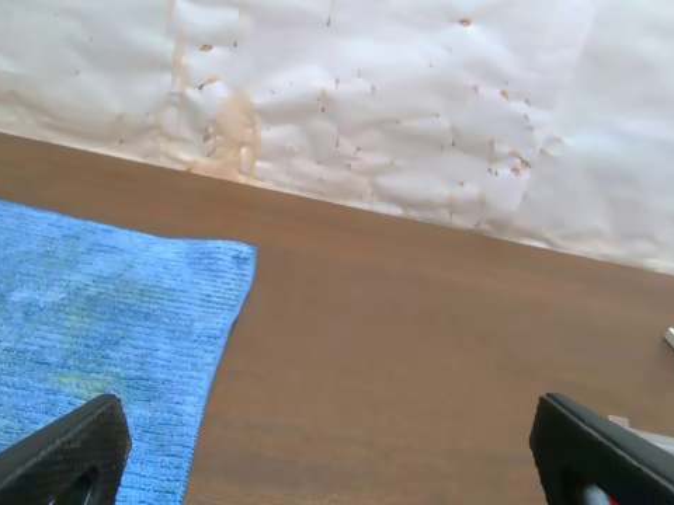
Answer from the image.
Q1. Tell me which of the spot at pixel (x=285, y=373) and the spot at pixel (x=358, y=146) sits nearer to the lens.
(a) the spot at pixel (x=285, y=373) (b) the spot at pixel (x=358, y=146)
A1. (a) the spot at pixel (x=285, y=373)

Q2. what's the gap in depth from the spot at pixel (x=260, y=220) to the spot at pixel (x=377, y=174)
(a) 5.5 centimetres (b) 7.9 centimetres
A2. (b) 7.9 centimetres

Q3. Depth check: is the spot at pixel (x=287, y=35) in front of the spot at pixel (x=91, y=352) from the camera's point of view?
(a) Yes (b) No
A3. (b) No

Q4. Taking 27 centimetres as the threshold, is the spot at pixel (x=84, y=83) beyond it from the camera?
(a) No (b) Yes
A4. (b) Yes

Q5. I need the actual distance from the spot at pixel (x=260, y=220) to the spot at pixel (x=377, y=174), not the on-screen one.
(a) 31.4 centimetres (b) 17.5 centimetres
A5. (b) 17.5 centimetres

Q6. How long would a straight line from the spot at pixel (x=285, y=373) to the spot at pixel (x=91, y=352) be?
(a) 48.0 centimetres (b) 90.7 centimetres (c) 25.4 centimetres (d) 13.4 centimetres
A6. (d) 13.4 centimetres

